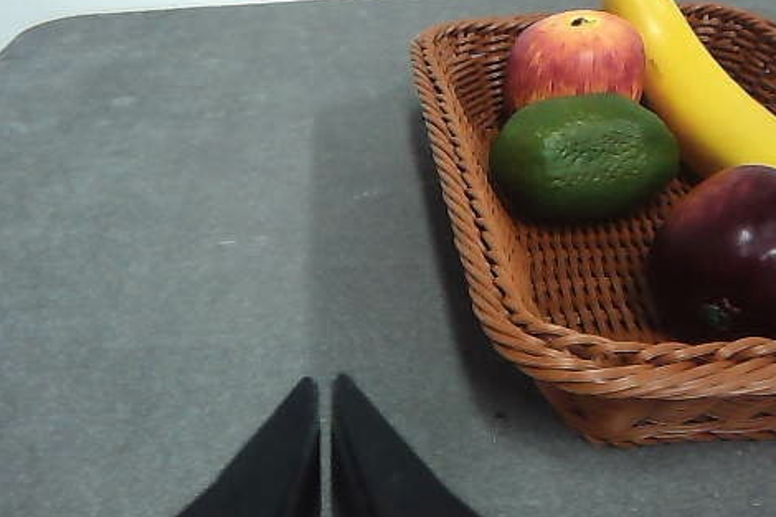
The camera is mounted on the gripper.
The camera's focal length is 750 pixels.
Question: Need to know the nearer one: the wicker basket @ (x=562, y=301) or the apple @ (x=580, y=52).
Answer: the wicker basket

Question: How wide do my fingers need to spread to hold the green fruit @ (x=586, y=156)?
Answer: 5.6 centimeters

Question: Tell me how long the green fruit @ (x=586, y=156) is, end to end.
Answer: 8.0 centimeters

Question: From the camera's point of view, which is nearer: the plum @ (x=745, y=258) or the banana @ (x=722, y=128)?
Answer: the plum

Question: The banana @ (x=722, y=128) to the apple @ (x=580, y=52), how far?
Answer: 7.2 centimeters

